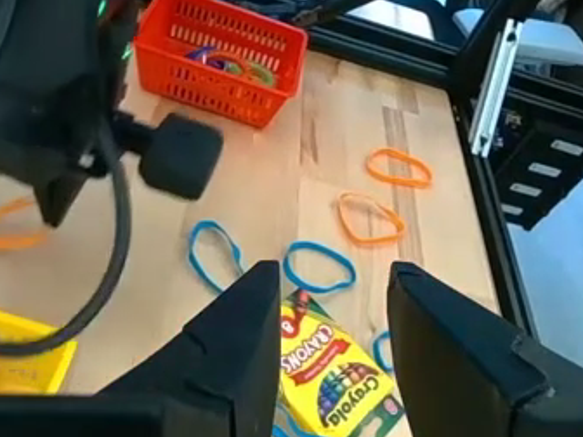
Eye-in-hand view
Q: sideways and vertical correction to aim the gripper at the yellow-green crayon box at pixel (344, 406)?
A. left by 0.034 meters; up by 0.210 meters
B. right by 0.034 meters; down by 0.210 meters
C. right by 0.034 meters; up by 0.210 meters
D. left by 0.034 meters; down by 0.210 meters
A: B. right by 0.034 meters; down by 0.210 meters
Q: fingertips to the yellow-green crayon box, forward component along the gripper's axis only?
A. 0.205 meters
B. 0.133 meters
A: A. 0.205 meters
